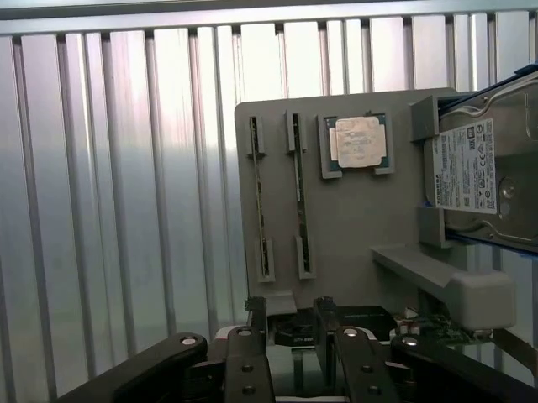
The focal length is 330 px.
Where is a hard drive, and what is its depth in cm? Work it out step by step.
Position in the image: (481, 163)
Endpoints: (480, 92), (480, 240)
Apparent size = 240 - 92 = 148 px
Actual size ~ 10.3 cm
Distance from the camera = focal length * actual size / apparent size = 330 * 10.3 / 148 = 23.0 cm
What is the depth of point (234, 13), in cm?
30.3
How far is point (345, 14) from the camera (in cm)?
30.5
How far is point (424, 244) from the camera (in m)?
0.31
